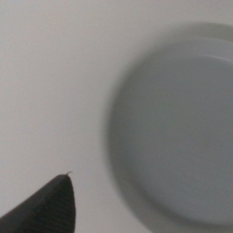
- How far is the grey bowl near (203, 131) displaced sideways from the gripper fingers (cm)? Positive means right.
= 4.3
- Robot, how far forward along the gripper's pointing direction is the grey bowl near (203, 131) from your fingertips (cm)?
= 16.2
